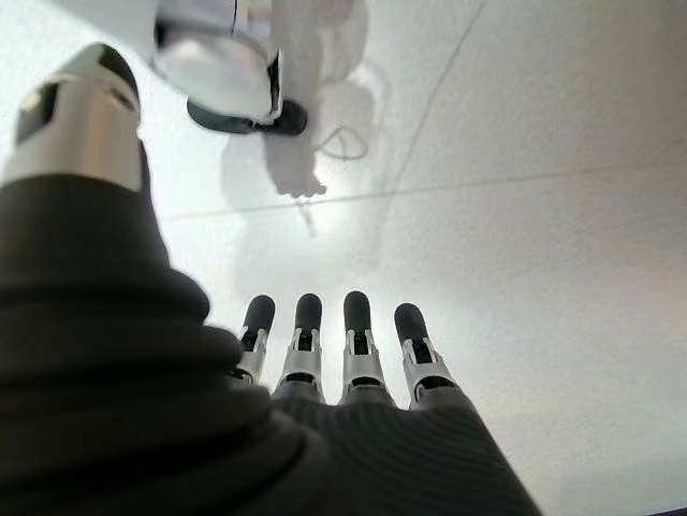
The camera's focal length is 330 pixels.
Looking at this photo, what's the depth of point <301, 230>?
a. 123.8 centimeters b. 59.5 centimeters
b.
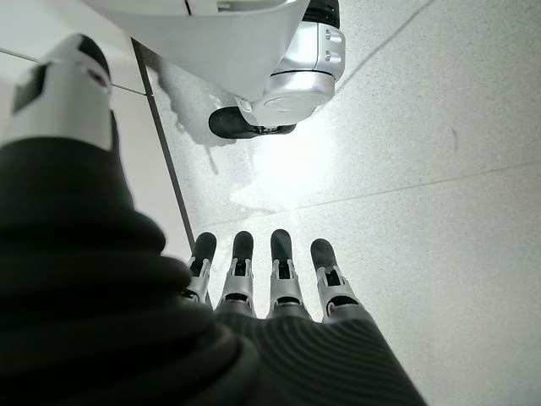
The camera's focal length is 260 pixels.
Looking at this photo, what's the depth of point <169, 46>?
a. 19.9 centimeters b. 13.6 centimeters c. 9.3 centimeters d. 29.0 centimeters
b.
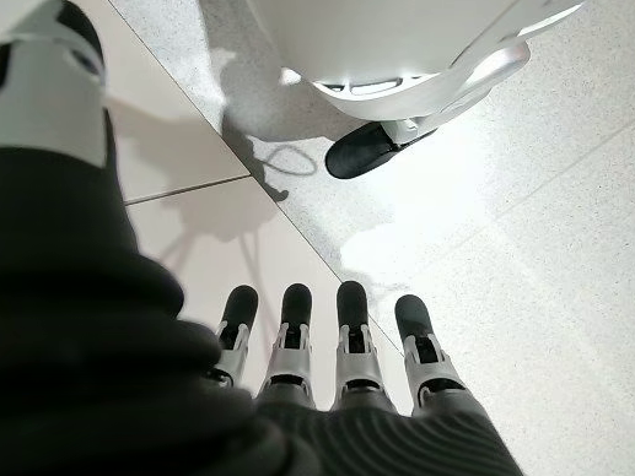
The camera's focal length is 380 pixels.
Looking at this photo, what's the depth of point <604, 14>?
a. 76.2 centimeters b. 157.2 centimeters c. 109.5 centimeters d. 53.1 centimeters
d.
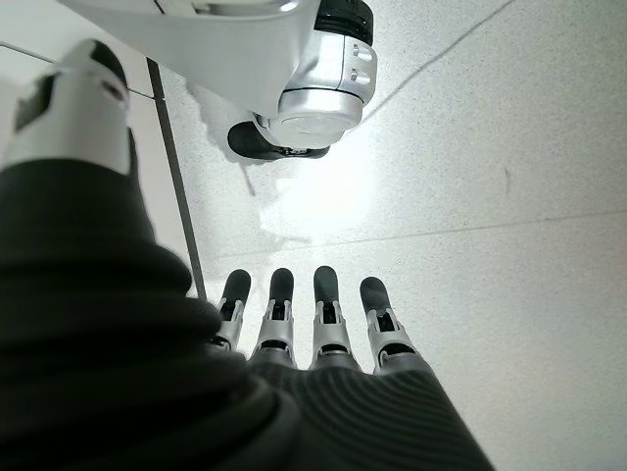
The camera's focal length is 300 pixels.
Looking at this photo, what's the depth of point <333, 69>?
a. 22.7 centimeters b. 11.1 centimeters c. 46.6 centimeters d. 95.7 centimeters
a.
